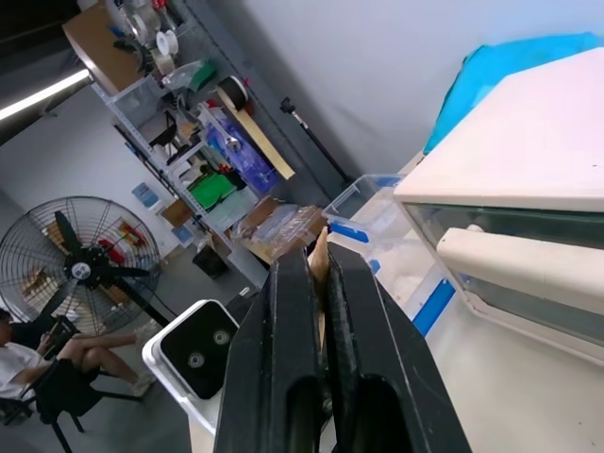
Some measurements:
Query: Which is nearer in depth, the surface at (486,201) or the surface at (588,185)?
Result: The surface at (588,185) is in front.
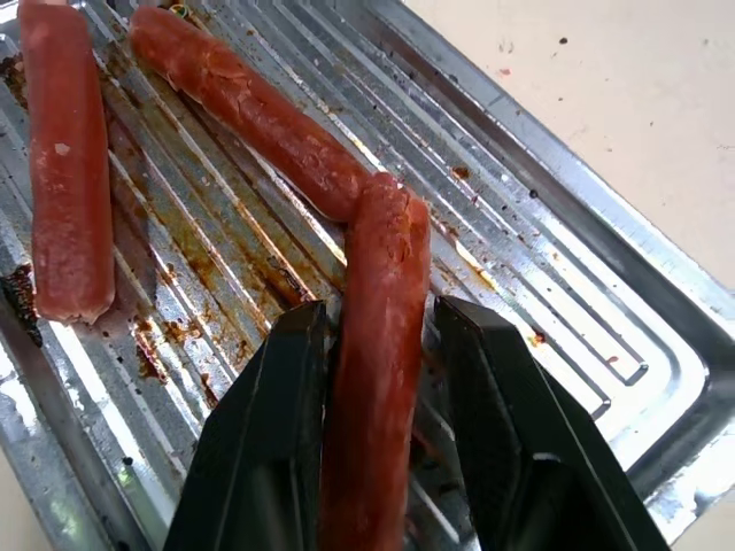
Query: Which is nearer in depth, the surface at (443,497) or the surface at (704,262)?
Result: The surface at (443,497) is in front.
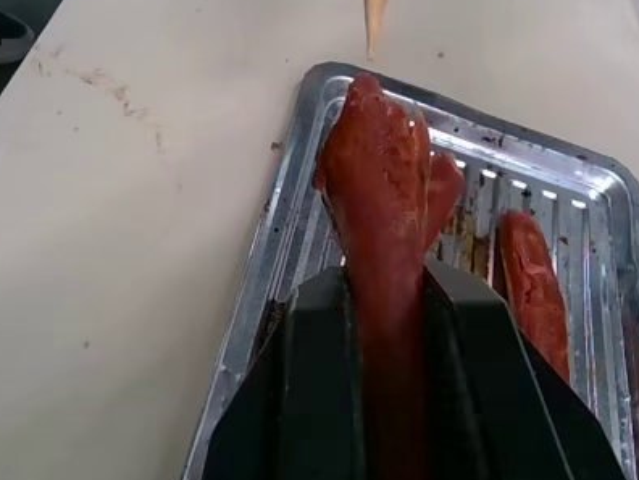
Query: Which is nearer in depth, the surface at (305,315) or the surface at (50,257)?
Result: The surface at (305,315) is in front.
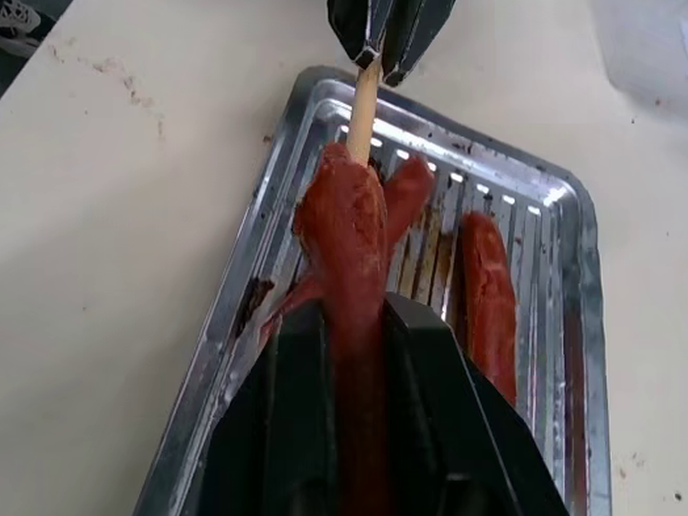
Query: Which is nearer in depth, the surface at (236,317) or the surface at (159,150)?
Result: The surface at (236,317) is in front.
